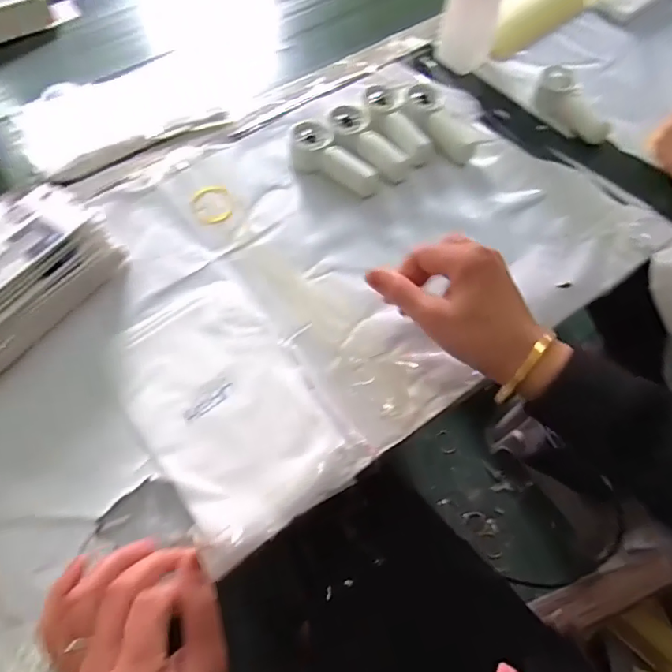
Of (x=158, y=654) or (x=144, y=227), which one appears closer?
(x=158, y=654)

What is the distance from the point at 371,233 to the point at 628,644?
2.788 feet

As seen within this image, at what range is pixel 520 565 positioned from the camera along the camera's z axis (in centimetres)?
102.9

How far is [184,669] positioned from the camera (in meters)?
0.293

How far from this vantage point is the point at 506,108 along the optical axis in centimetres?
62.3

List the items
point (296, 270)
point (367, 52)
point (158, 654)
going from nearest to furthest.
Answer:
point (158, 654), point (296, 270), point (367, 52)

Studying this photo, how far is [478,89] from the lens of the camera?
2.152 feet

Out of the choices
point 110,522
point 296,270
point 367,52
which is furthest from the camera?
point 367,52

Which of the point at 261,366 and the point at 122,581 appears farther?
the point at 261,366

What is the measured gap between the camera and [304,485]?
15.69 inches

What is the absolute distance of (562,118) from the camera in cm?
59.9

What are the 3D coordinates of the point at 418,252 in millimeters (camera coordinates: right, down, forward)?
(60, -62, 374)

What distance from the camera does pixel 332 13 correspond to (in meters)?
0.911

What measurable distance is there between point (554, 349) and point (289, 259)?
268 millimetres

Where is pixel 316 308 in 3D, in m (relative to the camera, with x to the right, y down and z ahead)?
(-0.018, -0.027, 0.486)

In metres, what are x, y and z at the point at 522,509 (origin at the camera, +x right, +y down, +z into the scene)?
(0.397, 0.369, 1.085)

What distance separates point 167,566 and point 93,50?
0.819m

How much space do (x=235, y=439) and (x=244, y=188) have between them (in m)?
0.279

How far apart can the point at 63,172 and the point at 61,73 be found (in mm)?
369

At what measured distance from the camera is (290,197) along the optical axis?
551 millimetres

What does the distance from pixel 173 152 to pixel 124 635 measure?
49.4 centimetres

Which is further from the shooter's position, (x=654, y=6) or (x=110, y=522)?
(x=654, y=6)

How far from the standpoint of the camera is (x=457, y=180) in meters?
0.567
